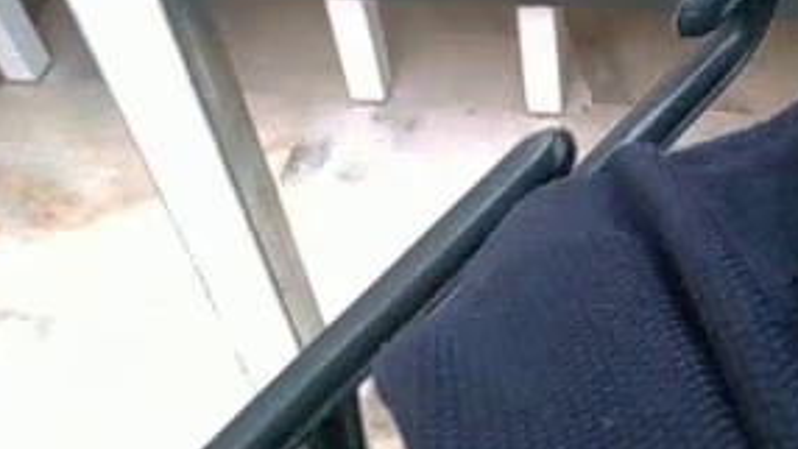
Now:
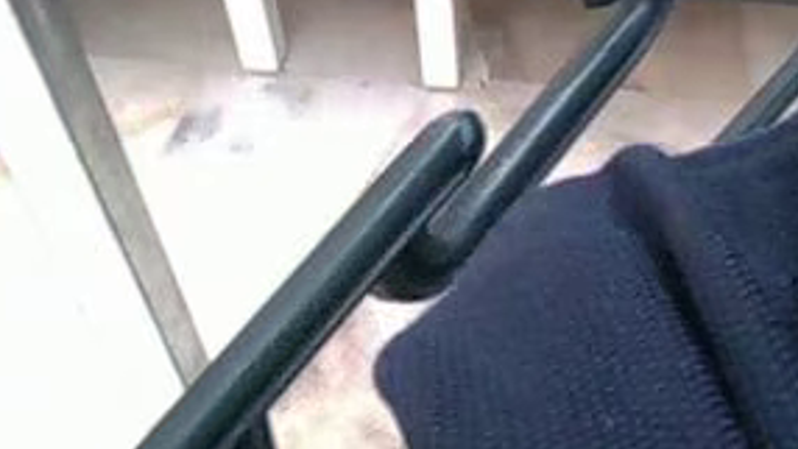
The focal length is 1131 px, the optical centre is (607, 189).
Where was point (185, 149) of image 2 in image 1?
[296, 178]
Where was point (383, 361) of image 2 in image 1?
on the gripper
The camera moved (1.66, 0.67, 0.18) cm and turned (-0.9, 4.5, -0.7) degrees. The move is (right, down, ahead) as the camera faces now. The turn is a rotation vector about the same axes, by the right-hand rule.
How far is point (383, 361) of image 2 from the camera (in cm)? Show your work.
Match in image 1: it moves with the camera, so can't triangulate
Depth by eye: about 7.1 cm
